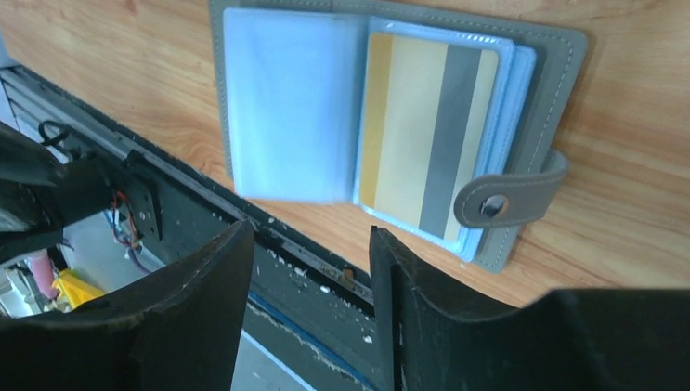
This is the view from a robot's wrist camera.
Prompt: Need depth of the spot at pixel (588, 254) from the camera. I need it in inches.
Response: 6 in.

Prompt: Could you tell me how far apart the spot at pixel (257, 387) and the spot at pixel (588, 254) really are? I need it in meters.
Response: 0.36 m.

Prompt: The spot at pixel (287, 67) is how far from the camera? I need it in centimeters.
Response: 18 cm.

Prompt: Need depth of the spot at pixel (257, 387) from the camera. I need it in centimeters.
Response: 42 cm.

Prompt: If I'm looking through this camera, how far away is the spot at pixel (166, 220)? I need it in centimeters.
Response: 39 cm.

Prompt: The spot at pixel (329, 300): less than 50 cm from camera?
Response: Yes.

